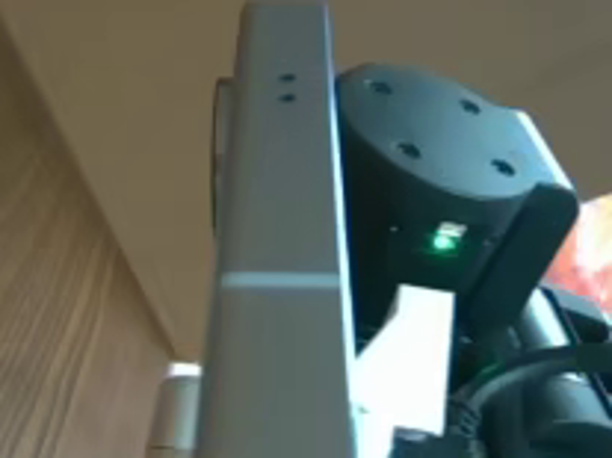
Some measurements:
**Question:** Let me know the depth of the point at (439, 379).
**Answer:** Roughly 173 millimeters.

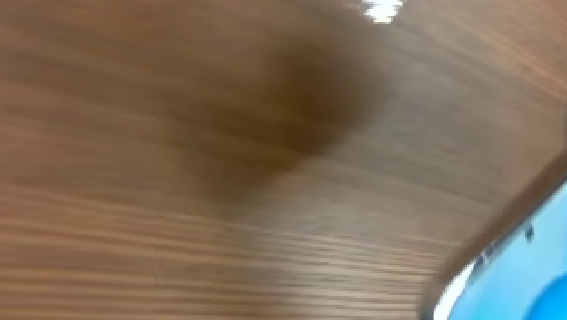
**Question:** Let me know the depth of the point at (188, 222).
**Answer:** Roughly 297 millimeters.

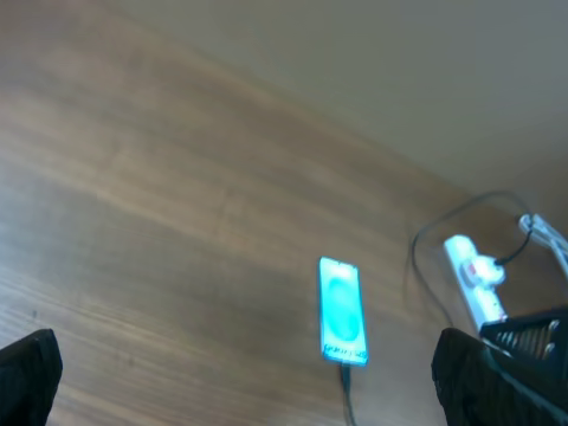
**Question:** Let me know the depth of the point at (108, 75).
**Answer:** Roughly 563 millimeters.

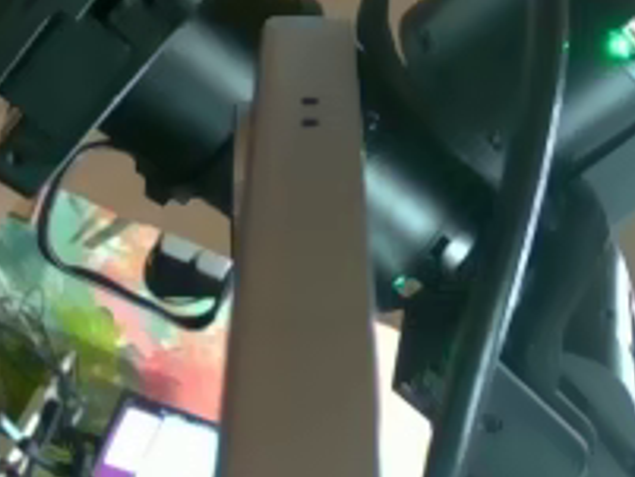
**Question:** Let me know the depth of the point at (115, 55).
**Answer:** Roughly 202 millimeters.

